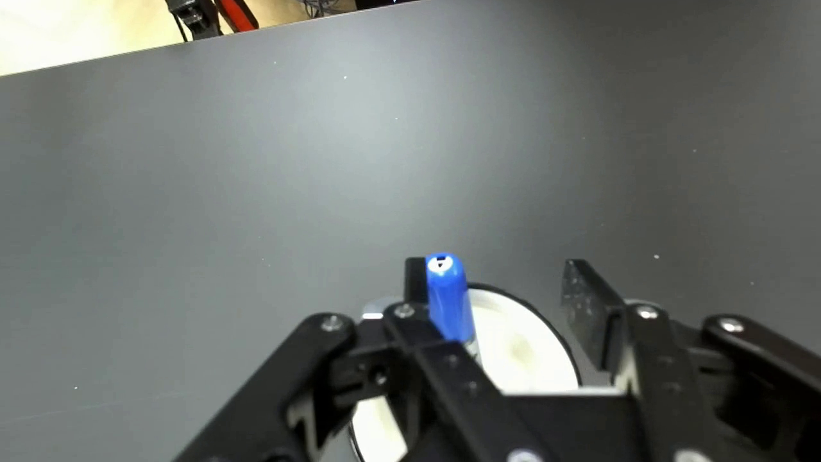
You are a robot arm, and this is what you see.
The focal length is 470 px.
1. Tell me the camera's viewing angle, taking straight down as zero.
14°
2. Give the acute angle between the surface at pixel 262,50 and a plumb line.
90°
